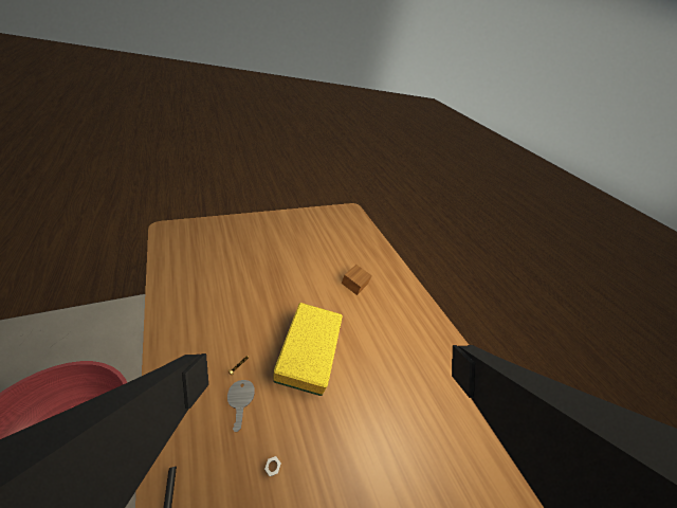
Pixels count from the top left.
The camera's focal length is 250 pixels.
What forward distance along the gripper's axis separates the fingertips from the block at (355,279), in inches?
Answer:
approx. 11.2 in
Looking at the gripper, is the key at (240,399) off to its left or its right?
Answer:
left
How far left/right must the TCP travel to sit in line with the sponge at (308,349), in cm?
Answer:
left: 2.7 cm
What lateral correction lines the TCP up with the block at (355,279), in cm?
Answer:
right: 3.8 cm
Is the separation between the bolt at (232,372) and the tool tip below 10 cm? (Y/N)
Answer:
N
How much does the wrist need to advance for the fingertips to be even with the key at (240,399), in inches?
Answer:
approx. 6.0 in
